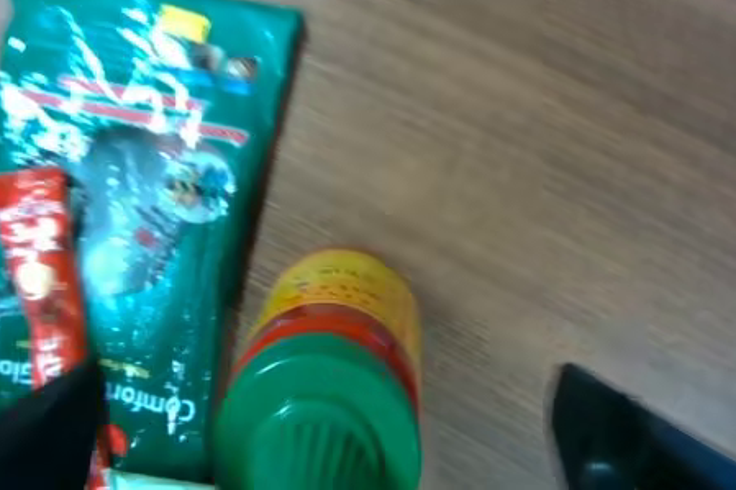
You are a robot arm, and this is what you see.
The correct sideways move for the gripper to line up with the packet seen at 145,64 is to the left.
Gripper direction (vertical, image) to get away from the packet seen at 145,64: down.
